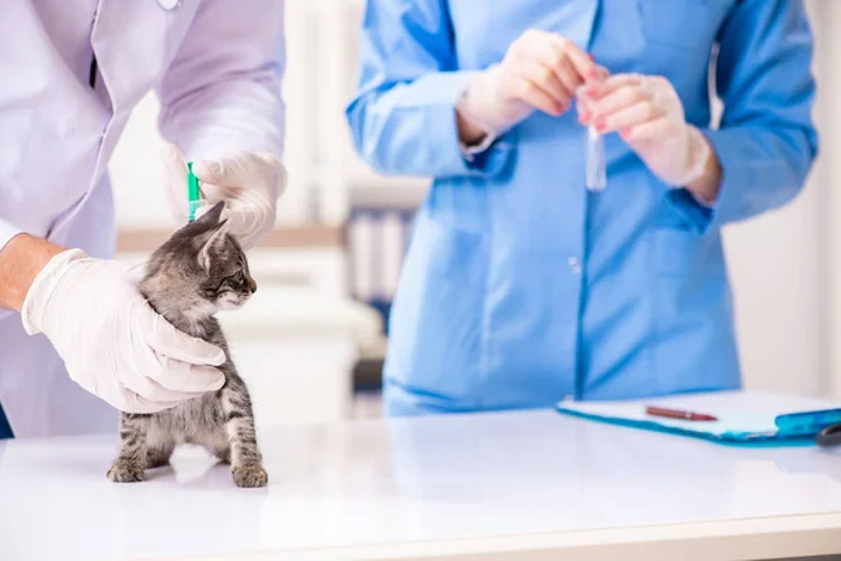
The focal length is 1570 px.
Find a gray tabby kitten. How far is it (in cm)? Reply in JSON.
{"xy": [189, 310], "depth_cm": 126.8}
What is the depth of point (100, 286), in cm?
128.6
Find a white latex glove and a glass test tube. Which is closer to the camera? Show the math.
White latex glove: at (117, 335), depth ≈ 127.6 cm
Glass test tube: at (595, 160), depth ≈ 169.5 cm
Depths: 127.6 < 169.5
Closer to the camera: white latex glove
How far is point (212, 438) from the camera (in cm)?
133.4
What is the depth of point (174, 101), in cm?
166.1
